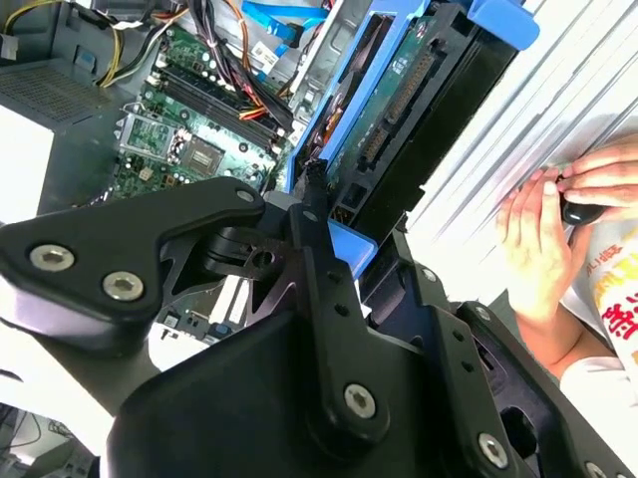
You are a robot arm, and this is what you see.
Looking at this photo, what's the depth of the point at x=241, y=55? Roughly is fine. -> around 42 centimetres
Quick one: depth of the point at x=454, y=177? Roughly is fine. -> around 49 centimetres
From the camera's point of view, which is nearer: the point at x=521, y=67 or the point at x=378, y=133? -> the point at x=378, y=133
